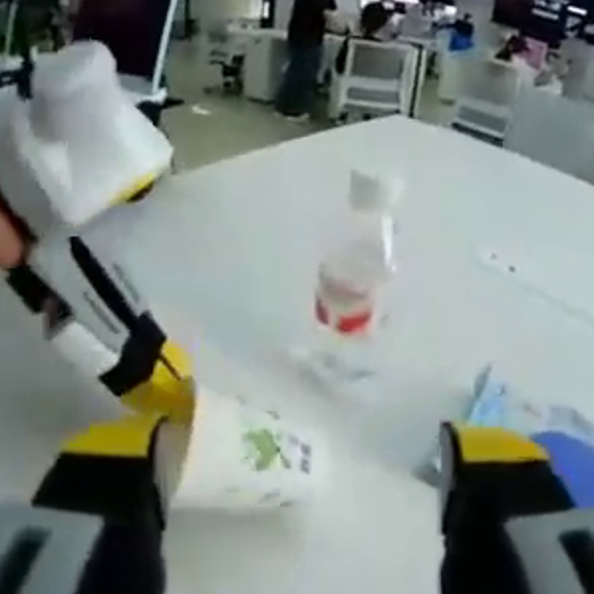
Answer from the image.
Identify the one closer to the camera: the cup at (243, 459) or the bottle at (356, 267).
cup

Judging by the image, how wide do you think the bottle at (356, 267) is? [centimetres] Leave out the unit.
4.6

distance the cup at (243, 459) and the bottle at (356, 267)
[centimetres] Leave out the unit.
13.9

